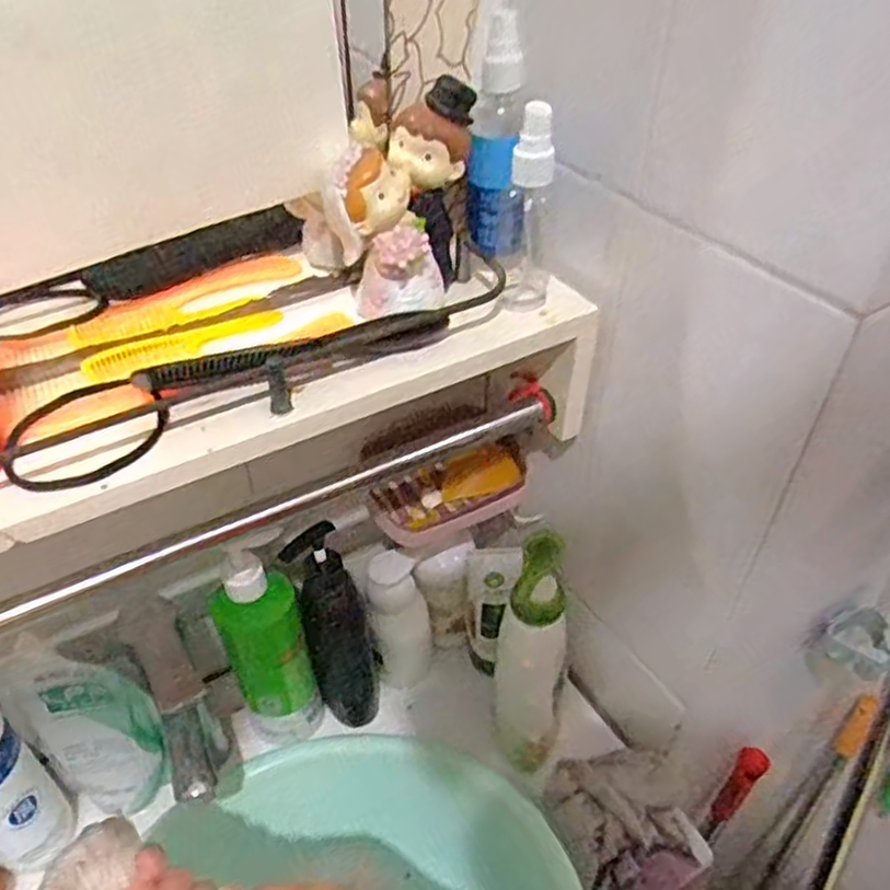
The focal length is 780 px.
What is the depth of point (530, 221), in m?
0.421
